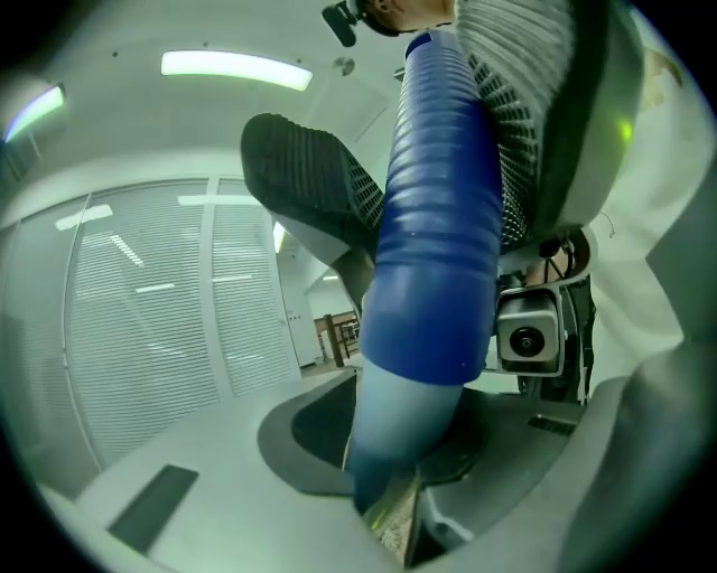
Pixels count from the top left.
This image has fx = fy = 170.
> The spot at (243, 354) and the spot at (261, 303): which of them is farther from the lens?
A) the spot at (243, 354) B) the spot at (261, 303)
B
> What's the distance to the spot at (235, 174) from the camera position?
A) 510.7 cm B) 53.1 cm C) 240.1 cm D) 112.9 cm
D
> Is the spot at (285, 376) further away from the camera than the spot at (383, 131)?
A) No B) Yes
A
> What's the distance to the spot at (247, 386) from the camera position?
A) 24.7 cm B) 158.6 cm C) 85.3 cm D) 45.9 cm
C
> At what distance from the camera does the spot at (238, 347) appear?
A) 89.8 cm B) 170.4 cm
A
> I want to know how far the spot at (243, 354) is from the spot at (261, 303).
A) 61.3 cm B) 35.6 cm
B
